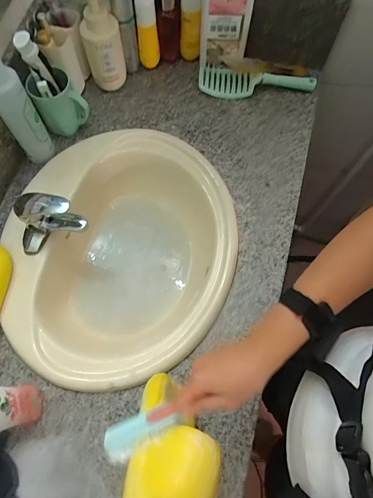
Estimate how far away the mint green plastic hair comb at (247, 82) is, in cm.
73.0
